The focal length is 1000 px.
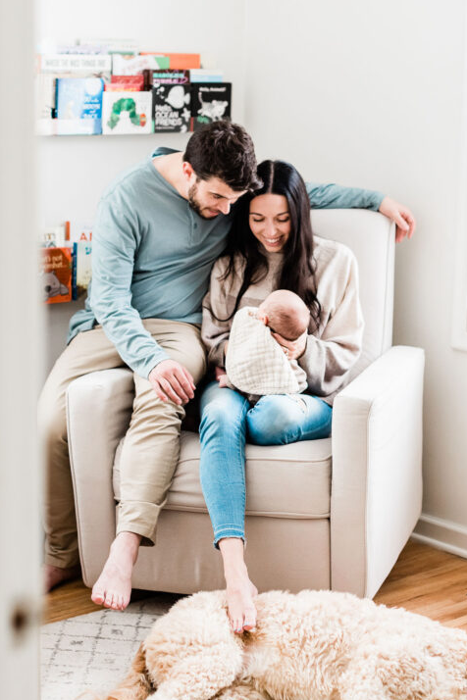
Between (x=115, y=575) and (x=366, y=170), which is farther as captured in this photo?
(x=366, y=170)

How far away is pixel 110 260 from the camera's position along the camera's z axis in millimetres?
2521

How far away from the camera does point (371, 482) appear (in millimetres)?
2293

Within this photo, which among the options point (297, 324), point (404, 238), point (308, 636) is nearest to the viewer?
point (308, 636)

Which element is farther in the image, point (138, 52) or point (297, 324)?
point (138, 52)

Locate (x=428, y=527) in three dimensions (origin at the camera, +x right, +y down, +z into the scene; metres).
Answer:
(0.57, 0.53, 2.94)

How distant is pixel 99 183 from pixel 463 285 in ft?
3.71

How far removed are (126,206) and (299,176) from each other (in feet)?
1.52

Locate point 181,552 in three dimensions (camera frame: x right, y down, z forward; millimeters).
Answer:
(-126, 488, 2429)

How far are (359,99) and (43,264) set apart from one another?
1055mm

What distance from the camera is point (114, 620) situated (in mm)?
2432

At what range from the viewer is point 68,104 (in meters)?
2.88

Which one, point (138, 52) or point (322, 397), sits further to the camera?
point (138, 52)

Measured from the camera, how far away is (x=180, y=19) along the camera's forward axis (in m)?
3.11

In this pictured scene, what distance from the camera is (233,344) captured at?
97.7 inches

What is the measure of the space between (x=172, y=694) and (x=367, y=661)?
0.38 meters

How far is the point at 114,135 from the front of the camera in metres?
3.03

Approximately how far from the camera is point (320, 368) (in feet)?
8.14

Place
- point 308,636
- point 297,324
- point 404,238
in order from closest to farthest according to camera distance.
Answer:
point 308,636 < point 297,324 < point 404,238

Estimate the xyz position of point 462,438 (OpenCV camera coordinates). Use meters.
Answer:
(0.65, 0.25, 2.84)

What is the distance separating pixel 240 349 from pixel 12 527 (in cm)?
198

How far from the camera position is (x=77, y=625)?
7.86 feet

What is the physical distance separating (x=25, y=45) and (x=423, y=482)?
2658 mm
